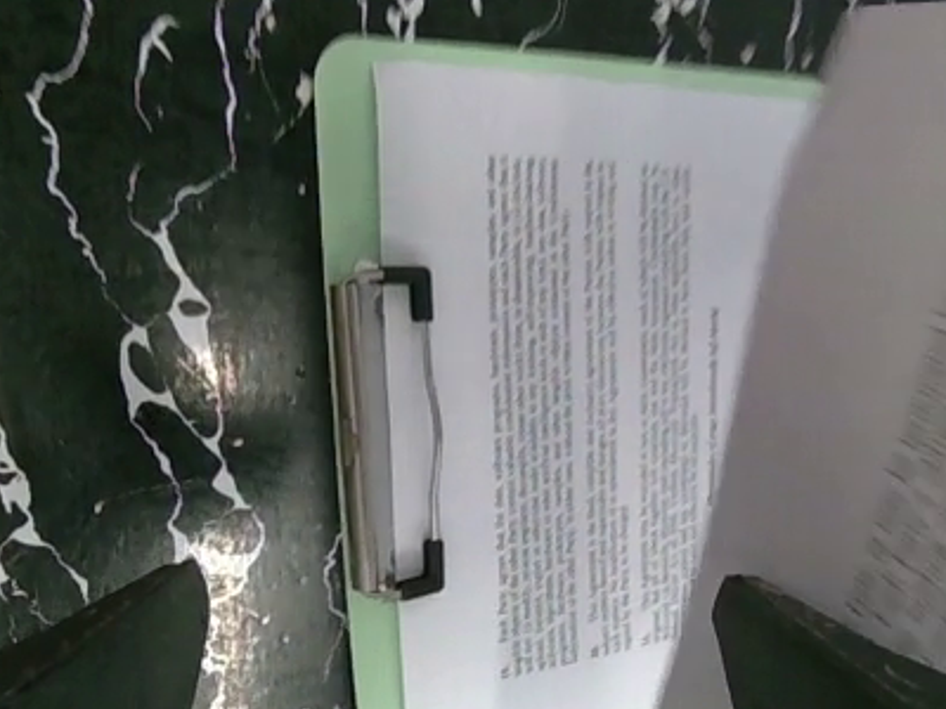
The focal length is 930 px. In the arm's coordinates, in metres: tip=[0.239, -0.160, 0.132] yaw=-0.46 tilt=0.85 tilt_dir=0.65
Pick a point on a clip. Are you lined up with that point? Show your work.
Clip: pixel (381, 431)
Where the gripper would land if lowered vertically: (270, 489)
Error right in the picture ≈ 0.031 m
Error up in the picture ≈ 0.016 m
Picture right, in the arm's axes = (cos(yaw), sin(yaw)) = (cos(-0.46), sin(-0.46)) = (0.896, -0.444)
Picture up, in the arm's axes = (-sin(yaw), cos(yaw)) = (0.444, 0.896)
Move = error right × picture right + error up × picture up = 0.031 × (0.896, -0.444) + 0.016 × (0.444, 0.896) = (0.035, 0.001) m
New position = tip + move = (0.239, -0.160) + (0.035, 0.001) = (0.274, -0.159) m
Length of the move = √(0.035² + 0.001²) = 0.035 m
Lined up (within 0.02 m)? 0.035 ≥ 0.02, so no
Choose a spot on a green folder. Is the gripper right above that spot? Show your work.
Green folder: pixel (341, 206)
Where the gripper would land if lowered vertically: (270, 489)
Error right in the picture ≈ 0.020 m
Error up in the picture ≈ 0.078 m
Picture right, in the arm's axes = (cos(yaw), sin(yaw)) = (cos(-0.46), sin(-0.46)) = (0.896, -0.444)
Picture up, in the arm's axes = (-sin(yaw), cos(yaw)) = (0.444, 0.896)
Move = error right × picture right + error up × picture up = 0.020 × (0.896, -0.444) + 0.078 × (0.444, 0.896) = (0.053, 0.061) m
New position = tip + move = (0.239, -0.160) + (0.053, 0.061) = (0.292, -0.099) m
Length of the move = √(0.053² + 0.061²) = 0.081 m
Lined up (within 0.02 m)? 0.081 ≥ 0.02, so no
